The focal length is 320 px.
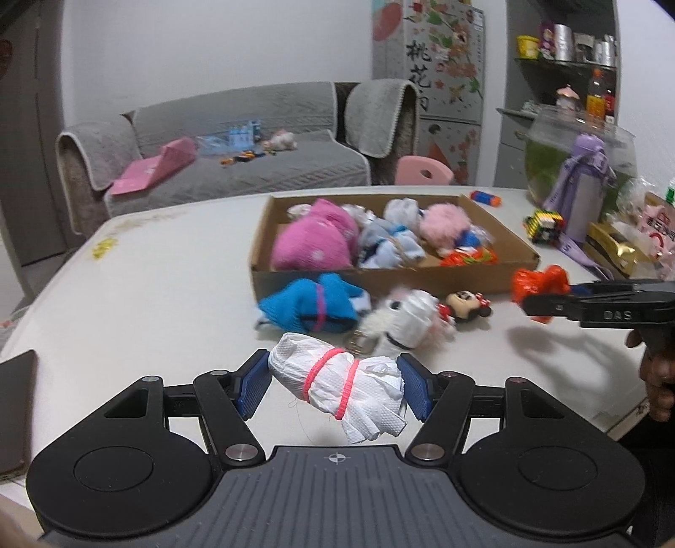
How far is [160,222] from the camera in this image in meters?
0.536

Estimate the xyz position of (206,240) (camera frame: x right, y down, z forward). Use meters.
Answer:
(-0.205, -0.077, 0.465)

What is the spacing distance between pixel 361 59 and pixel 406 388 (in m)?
2.021

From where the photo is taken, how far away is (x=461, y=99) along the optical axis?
134.2 cm

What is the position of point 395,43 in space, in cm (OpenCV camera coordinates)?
(29.4, -124.4, 123.3)

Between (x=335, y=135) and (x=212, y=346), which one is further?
(x=335, y=135)

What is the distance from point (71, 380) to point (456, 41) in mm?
1844

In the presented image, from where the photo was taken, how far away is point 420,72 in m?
1.233

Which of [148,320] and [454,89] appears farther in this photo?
[454,89]

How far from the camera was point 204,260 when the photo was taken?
1.354 feet

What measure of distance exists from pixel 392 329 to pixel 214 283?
0.753ft

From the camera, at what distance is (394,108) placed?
1119mm

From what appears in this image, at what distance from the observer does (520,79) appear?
113.7 cm

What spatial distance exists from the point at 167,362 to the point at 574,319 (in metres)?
0.335

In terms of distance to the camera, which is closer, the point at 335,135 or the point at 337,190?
the point at 337,190

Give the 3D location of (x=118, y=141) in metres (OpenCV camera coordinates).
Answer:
(-1.056, -0.714, 1.143)

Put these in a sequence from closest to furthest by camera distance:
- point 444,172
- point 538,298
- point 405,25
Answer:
1. point 538,298
2. point 444,172
3. point 405,25

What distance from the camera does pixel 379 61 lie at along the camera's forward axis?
1.472 meters

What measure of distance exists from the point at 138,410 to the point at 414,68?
1638mm

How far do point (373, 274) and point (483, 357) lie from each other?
130mm

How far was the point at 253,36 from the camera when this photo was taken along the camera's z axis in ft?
4.351

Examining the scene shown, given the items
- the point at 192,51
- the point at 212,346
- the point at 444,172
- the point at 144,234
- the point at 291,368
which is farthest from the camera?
the point at 192,51

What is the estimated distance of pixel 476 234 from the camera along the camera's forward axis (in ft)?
1.283
